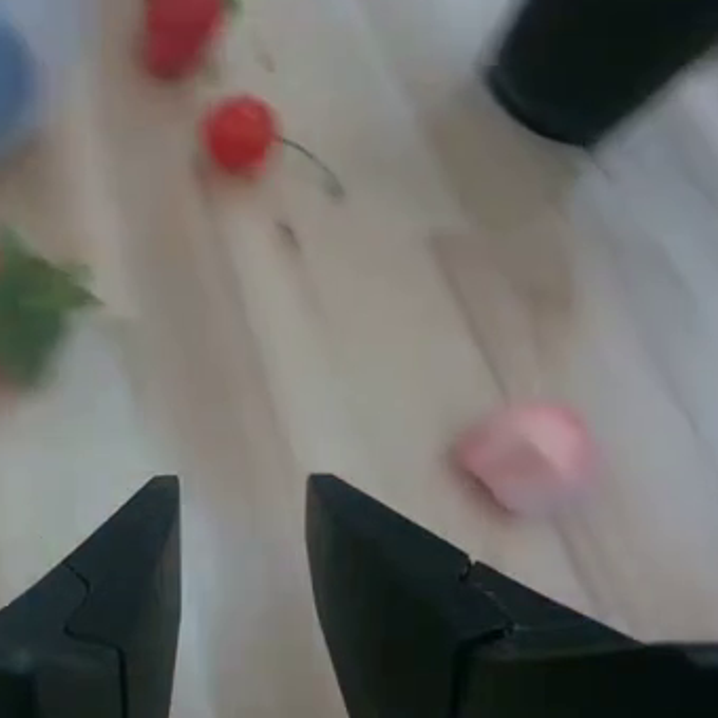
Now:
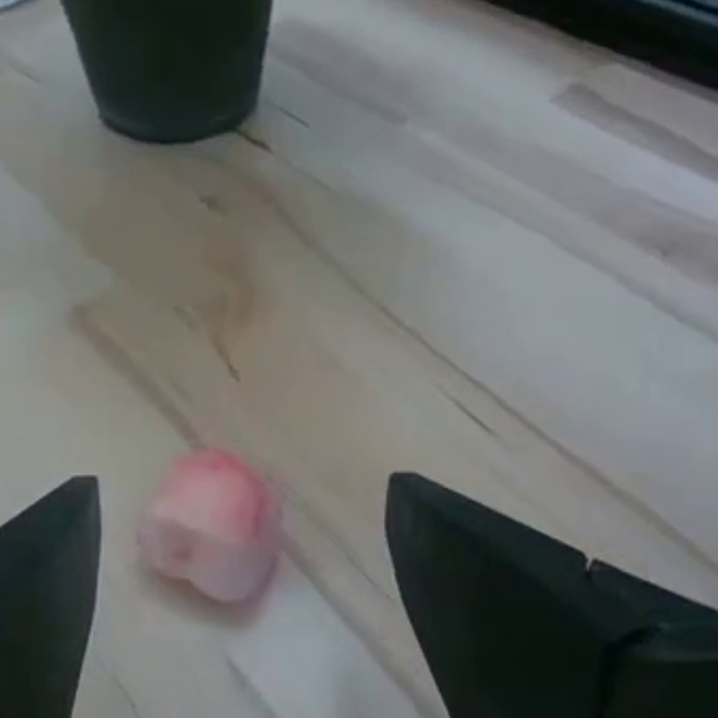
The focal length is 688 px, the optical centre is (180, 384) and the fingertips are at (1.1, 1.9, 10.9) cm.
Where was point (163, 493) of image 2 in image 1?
[517, 416]
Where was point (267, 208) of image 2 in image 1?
[596, 231]
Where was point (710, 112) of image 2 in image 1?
out of view
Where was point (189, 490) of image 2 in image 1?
[542, 422]
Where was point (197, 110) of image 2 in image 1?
[578, 119]
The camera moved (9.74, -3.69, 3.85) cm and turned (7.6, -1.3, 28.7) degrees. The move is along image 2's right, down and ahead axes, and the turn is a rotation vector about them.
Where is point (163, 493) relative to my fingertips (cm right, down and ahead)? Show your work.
Match in image 1: (517, 416)
Lens distortion: small
With the camera's turn undone = (517, 416) rotated by (-7.6, 1.3, -28.7) degrees = (532, 333)
Shift in x = 532 - 163 = 369 px
Pixels from centre = 532 - 180 = 352 px
Depth = (focal length * move right - pixels from centre * move ahead) / shift = (688 * 9.74 - 352 * 3.85) / 369 = (6701.12 - 1355.2) / 369 = 5345.92 / 369 = 14.5 cm
Right of the camera = (x - centre x) * depth / focal length = (163 - 180) * 14.5 / 688 = -0.4 cm
Down from the camera = (y - centre y) * depth / focal length = (493 - 384) * 14.5 / 688 = 2.3 cm
Offset = (right, down, depth) - fingertips = (-0.4, 2.3, 14.5) - (1.1, 1.9, 10.9) = (-1.5, 0.4, 3.6) cm
Would closing now pinch that exact spot? no
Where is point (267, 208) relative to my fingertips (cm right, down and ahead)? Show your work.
Match in image 1: (596, 231)
Lens distortion: small
With the camera's turn undone = (596, 231) rotated by (-7.6, 1.3, -28.7) degrees = (500, 141)
Shift in x = 500 - 267 = 233 px
Pixels from centre = 500 - 180 = 320 px
Depth = (focal length * move right - pixels from centre * move ahead) / shift = (688 * 9.74 - 320 * 3.85) / 233 = (6701.12 - 1232) / 233 = 5469.12 / 233 = 23.5 cm
Right of the camera = (x - centre x) * depth / focal length = (267 - 180) * 23.5 / 688 = 3.0 cm
Down from the camera = (y - centre y) * depth / focal length = (208 - 384) * 23.5 / 688 = -6.0 cm
Offset = (right, down, depth) - fingertips = (3.0, -6.0, 23.5) - (1.1, 1.9, 10.9) = (1.9, -7.9, 12.6) cm
Would closing now pinch that exact spot? no
